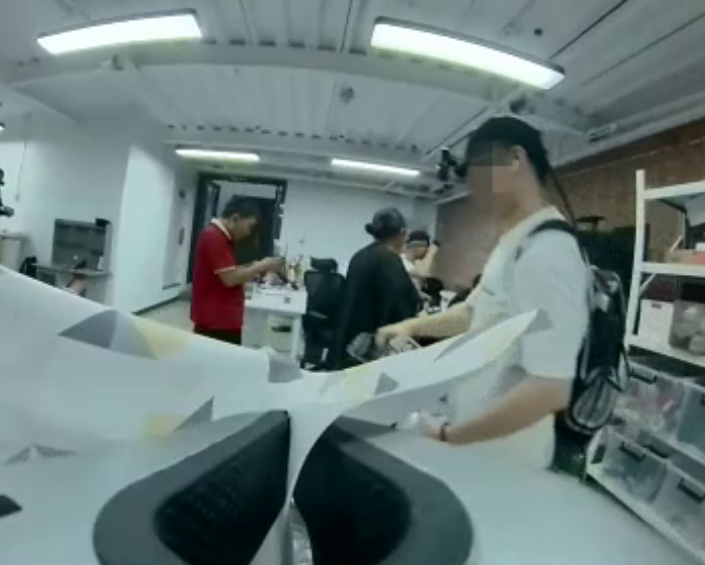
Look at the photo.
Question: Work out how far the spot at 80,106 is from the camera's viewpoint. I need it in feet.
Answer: 8.3 feet.

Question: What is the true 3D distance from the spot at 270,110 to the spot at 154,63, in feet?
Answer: 5.0 feet.

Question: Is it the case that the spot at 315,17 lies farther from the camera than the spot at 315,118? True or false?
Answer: False.

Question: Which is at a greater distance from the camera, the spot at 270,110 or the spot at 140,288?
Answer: The spot at 140,288.

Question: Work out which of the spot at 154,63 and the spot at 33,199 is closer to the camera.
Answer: The spot at 154,63.

